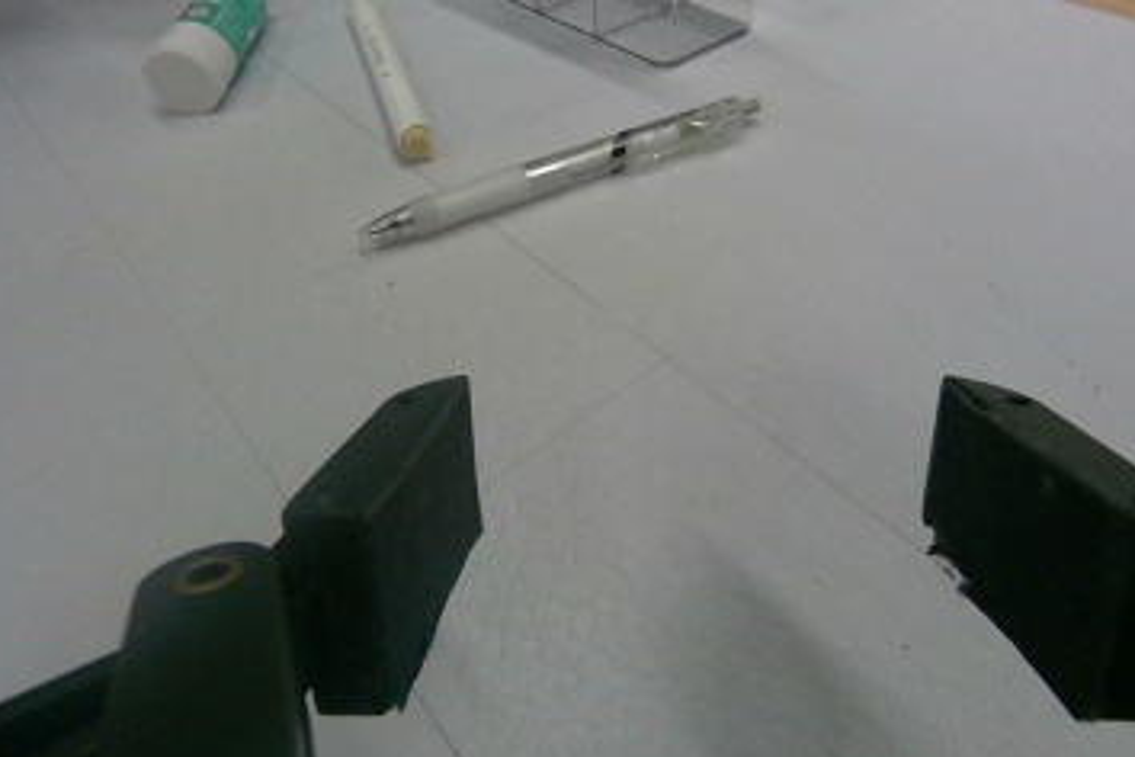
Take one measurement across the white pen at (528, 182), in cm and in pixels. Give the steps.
True size: about 14.8 cm
Opposite edges: (360, 236), (758, 110)
Apparent size = sqrt((758 - 360)^2 + (236 - 110)^2) = 417 px
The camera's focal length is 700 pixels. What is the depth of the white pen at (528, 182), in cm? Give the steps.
Depth = focal length * true size / apparent size = 700 * 14.8 / 417 = 24.8 cm
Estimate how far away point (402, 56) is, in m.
0.303
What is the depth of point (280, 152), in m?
0.254
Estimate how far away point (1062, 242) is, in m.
0.212
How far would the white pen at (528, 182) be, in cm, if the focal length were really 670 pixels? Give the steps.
Depth = focal length * true size / apparent size = 670 * 14.8 / 417 = 23.8 cm
